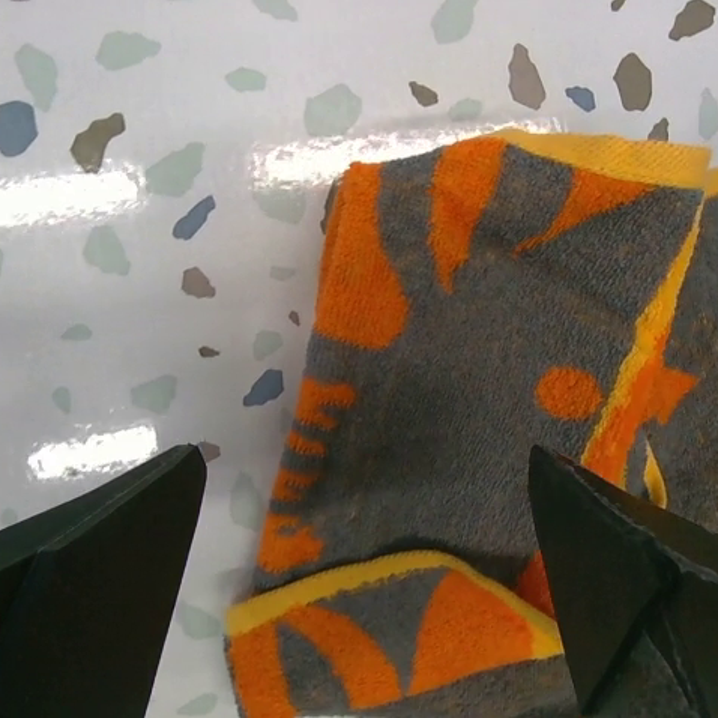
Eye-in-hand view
**Question:** Along the approach direction, how far must the gripper still advance to reach the folded grey towel near (491, 359)?
**Answer:** Looking down the gripper's axis, the fingertips are behind the folded grey towel near (491, 359) by 0.046 m.

**Question:** How far across, left or right, is the folded grey towel near (491, 359) from the jaws?
**Answer:** Centering the tool tip on the folded grey towel near (491, 359) calls for a sideways translation of 0.039 m to the right.

